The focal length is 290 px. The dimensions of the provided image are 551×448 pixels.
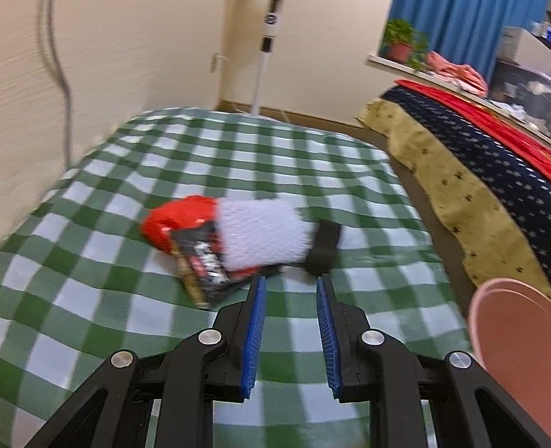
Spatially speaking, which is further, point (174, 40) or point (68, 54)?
point (174, 40)

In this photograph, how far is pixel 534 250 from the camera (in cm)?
32.9

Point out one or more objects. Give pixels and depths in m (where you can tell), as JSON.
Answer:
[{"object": "dark printed packet", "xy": [205, 268], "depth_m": 0.220}, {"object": "red wrapper", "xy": [172, 221], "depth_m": 0.239}, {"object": "bed", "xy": [505, 204], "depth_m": 0.407}, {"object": "pink bin", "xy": [528, 365]}, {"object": "white foam net", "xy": [264, 232]}]

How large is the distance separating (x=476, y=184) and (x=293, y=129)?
391 millimetres

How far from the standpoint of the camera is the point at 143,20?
1.287ft

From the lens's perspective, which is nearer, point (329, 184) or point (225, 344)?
point (225, 344)

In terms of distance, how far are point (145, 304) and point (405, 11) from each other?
235.3 cm

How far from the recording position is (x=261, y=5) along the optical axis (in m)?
1.145

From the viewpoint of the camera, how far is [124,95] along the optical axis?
1.412 ft

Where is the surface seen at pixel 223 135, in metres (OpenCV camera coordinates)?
(-0.087, -0.144, 0.458)

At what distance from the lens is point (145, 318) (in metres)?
0.184

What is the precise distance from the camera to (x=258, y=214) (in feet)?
0.811

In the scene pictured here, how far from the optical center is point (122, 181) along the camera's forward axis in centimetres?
29.3

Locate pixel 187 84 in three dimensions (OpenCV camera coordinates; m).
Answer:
(-0.285, -0.438, 0.822)

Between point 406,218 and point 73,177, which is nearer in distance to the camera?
point 73,177

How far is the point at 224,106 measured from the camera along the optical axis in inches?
56.08

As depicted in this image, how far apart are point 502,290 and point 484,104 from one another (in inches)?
66.58

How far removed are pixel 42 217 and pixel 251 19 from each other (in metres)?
1.408
